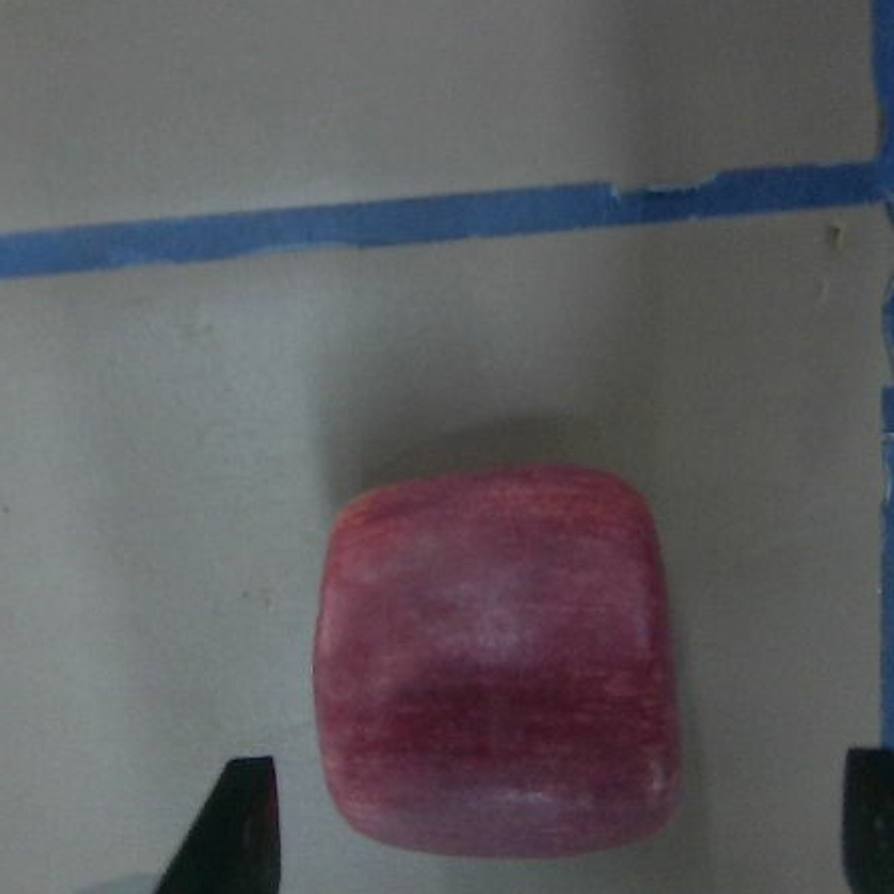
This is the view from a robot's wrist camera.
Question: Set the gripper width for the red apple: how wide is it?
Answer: Around 64 millimeters

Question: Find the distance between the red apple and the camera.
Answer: Around 160 millimeters

